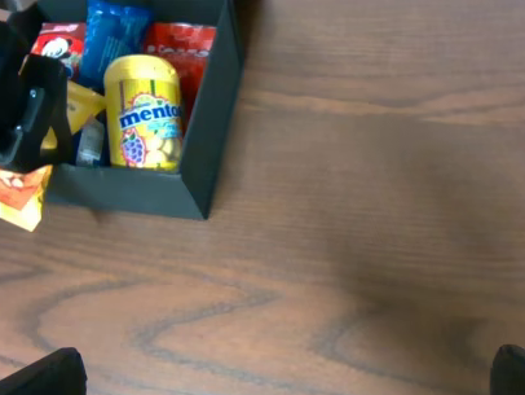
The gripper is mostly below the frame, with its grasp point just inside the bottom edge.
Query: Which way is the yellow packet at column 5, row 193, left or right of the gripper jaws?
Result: left
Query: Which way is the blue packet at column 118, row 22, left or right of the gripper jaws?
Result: left
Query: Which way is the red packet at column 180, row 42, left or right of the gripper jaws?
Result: left
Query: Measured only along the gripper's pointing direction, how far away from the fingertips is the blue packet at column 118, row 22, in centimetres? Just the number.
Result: 33.3
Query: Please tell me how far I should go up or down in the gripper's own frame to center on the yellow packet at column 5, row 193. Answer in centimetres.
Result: down 2.3
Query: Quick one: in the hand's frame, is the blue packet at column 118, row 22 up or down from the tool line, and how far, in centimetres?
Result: up 8.2
